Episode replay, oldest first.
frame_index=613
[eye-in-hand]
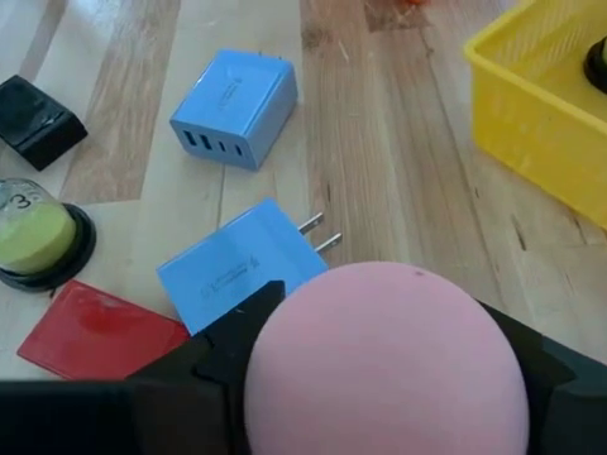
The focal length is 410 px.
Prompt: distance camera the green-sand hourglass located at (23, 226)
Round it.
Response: 7 inches

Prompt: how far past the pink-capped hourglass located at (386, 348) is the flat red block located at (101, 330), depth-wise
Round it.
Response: 4 inches

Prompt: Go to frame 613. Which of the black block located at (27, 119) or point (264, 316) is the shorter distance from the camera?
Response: Point (264, 316)

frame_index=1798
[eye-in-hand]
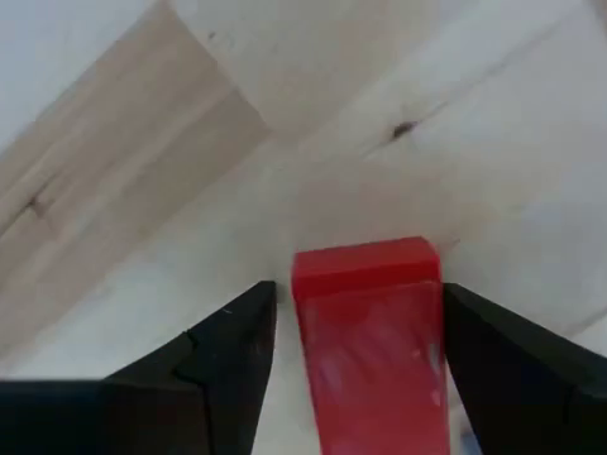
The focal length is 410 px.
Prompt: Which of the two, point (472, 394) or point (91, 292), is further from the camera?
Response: Point (91, 292)

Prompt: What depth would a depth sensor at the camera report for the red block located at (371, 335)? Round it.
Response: 4 inches

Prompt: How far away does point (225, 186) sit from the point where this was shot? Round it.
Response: 4 inches

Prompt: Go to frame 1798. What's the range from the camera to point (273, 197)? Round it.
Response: 4 inches

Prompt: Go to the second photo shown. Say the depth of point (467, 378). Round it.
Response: 3 inches

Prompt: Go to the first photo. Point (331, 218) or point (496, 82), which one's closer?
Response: Point (496, 82)

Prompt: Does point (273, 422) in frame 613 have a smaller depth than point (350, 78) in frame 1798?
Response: Yes

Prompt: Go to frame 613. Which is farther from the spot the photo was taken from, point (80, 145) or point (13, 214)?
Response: Point (80, 145)

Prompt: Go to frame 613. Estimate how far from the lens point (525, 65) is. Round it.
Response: 8 inches

